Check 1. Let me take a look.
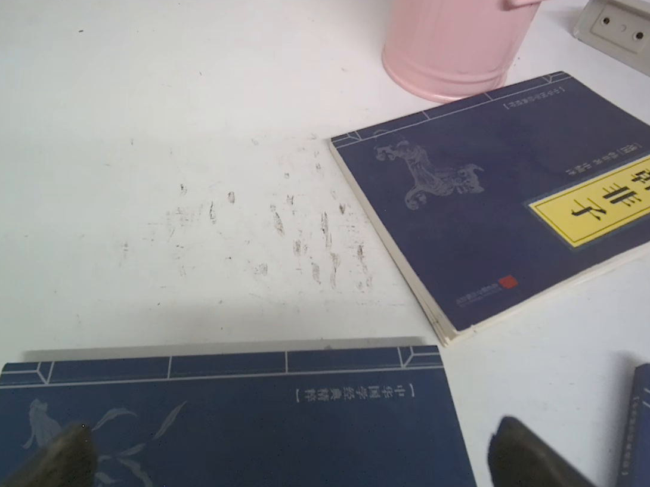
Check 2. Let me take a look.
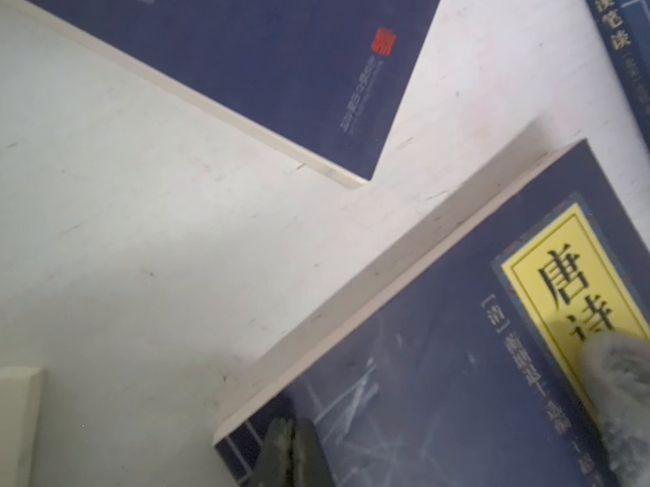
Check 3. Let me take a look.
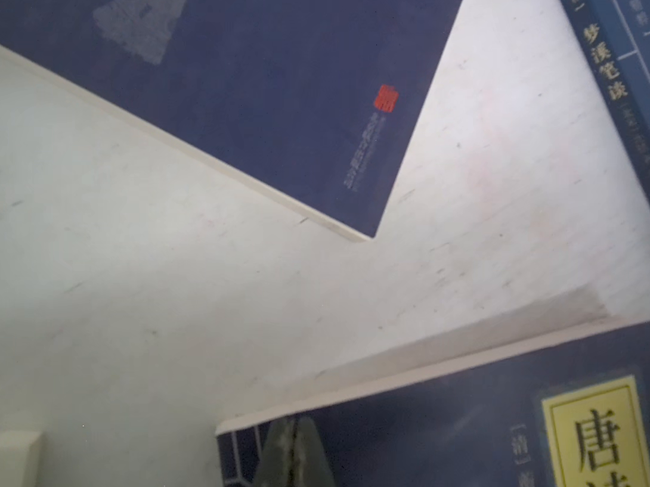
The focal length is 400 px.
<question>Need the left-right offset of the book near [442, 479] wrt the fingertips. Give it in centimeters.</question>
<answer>3.8 cm right</answer>
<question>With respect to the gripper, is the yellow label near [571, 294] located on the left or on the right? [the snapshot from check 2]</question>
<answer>right</answer>
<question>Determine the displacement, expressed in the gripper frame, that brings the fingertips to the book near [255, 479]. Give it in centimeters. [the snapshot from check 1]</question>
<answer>1.5 cm left, 6.0 cm down and 2.8 cm forward</answer>
